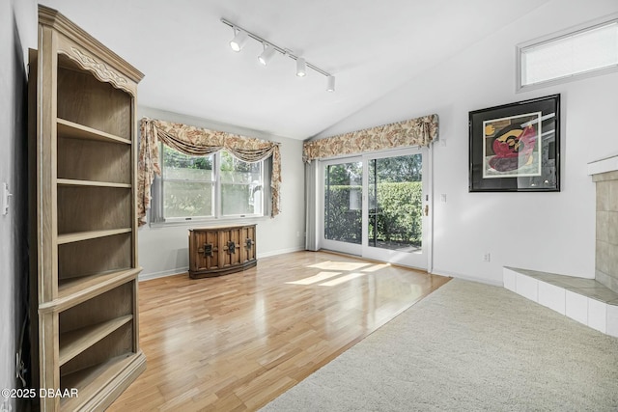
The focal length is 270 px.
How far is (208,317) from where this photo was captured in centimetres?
258

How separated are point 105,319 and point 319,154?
4503mm

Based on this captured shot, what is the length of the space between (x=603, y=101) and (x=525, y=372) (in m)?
2.92

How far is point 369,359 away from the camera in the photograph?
189cm

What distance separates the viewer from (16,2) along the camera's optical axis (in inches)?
50.5

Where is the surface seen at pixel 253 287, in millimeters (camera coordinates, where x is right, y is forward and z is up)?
(-705, 3488, -1030)

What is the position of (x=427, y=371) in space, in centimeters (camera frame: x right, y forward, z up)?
(76, 176, -106)

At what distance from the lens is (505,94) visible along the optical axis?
3449mm

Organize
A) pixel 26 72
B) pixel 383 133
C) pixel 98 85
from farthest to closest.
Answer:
pixel 383 133 → pixel 98 85 → pixel 26 72

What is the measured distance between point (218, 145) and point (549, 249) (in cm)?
466

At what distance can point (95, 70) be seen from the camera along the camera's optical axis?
1.47 m

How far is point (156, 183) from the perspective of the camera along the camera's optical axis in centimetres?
393

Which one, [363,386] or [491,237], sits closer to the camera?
[363,386]

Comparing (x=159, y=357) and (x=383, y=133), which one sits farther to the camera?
(x=383, y=133)

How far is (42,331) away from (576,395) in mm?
2761

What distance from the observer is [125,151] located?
185 cm

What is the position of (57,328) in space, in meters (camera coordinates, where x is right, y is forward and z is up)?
(-1.17, 1.28, -0.57)

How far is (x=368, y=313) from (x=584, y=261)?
2.40 metres

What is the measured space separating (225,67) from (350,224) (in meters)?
3.47

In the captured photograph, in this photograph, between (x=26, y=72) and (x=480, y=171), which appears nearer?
(x=26, y=72)

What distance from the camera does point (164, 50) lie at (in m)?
2.79

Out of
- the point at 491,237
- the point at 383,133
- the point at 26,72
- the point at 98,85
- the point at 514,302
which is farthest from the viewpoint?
the point at 383,133

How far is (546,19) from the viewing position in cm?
316
